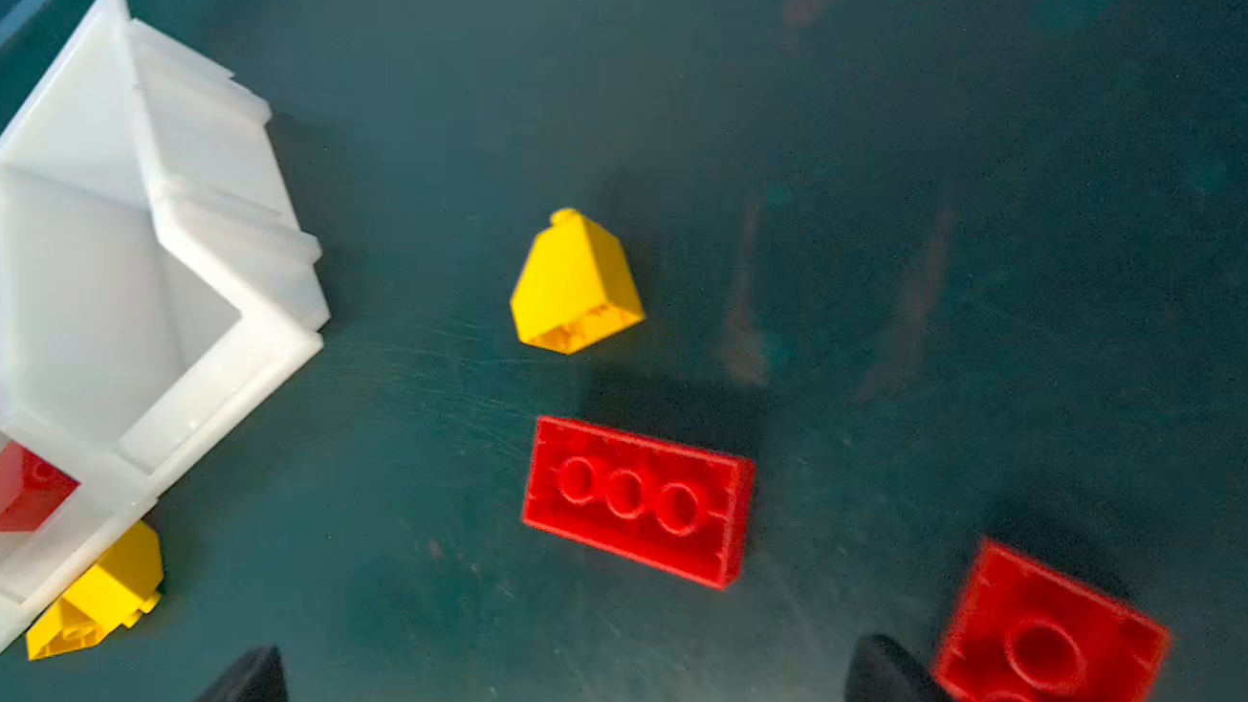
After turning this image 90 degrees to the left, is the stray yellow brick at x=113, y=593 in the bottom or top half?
bottom
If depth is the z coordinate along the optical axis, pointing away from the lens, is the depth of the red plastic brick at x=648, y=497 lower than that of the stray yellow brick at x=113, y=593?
yes
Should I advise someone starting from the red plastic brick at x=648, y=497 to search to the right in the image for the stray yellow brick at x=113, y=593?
no
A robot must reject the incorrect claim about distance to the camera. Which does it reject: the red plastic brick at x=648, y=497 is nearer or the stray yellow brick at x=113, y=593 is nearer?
the stray yellow brick is nearer
